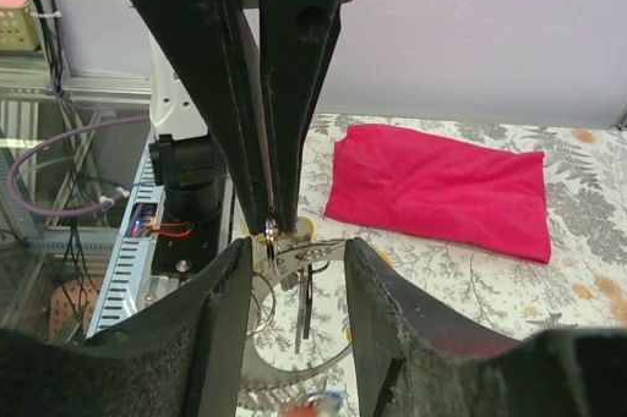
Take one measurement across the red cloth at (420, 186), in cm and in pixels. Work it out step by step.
Physical span ≈ 29.5 cm
Opposite edges: (333, 171), (546, 208)
Apparent span = √((546 − 333)² + (208 − 171)²) = 216 px
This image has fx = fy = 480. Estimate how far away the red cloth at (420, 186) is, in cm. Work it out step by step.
Distance from the camera = focal length × physical span / apparent span = 480 × 29.5 / 216 = 65.6 cm
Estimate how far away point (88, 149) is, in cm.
71.1
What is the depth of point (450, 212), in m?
0.61
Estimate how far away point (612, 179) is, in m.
0.73
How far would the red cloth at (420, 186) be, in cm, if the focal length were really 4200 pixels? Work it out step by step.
Distance from the camera = focal length × physical span / apparent span = 4200 × 29.5 / 216 = 573.6 cm
